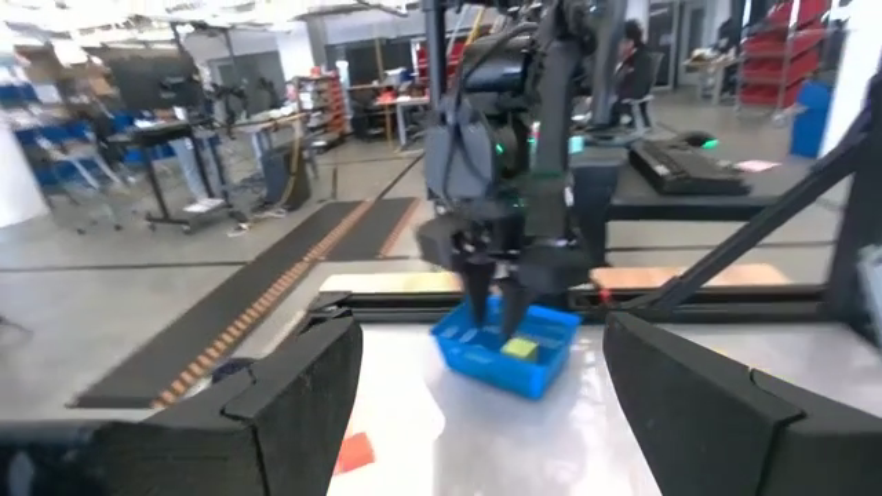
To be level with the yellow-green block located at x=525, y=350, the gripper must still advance 361 millimeters.
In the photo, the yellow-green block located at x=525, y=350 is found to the right of the gripper.
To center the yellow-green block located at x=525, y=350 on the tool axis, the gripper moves 84 millimeters to the right and 235 millimeters down.
